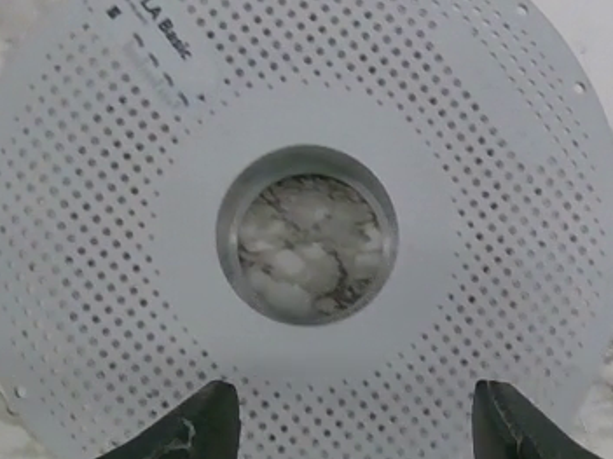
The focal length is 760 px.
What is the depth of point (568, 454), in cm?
10.3
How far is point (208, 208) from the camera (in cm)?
22.5
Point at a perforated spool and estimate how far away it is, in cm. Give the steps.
Position in the image: (289, 27)
Edges: (7, 66), (588, 383)
Span in pixels = sqrt((588 - 7)^2 + (383 - 66)^2) = 662 px
Real span: about 19.7 cm
Depth = focal length * real span / span in pixels = 760 * 19.7 / 662 = 22.6 cm
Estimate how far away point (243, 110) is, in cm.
22.5
